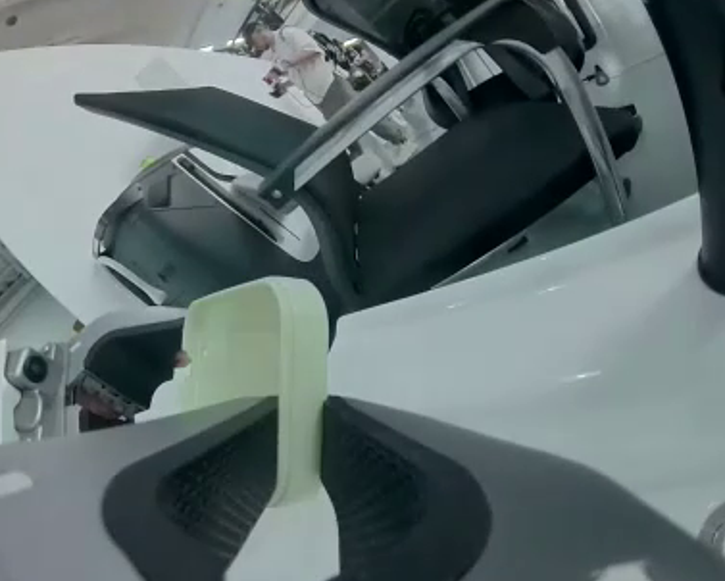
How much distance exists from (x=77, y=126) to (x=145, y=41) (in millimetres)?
5392

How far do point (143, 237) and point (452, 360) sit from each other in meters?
1.094

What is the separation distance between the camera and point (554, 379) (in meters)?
0.162

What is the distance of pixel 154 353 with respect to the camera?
172mm

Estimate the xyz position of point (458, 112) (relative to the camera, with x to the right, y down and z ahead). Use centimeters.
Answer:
(26.8, -45.2, 67.4)

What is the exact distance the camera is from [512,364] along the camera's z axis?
187 mm

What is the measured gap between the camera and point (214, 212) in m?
0.988

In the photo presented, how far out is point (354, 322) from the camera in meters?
0.335

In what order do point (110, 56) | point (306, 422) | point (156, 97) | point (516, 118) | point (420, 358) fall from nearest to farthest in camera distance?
1. point (306, 422)
2. point (420, 358)
3. point (156, 97)
4. point (516, 118)
5. point (110, 56)

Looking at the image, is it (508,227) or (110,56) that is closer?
(508,227)

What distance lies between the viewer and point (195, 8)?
12.031 feet

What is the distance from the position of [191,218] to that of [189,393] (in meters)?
0.980

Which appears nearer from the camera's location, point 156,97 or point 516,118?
point 156,97

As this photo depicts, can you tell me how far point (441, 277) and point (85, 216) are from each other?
1720mm

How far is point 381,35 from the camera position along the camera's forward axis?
0.621 m

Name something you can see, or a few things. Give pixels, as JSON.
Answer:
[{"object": "dish", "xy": [272, 364]}]

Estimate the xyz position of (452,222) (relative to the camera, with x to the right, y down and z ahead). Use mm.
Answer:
(127, -92, 396)

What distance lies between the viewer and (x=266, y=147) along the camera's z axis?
318 mm
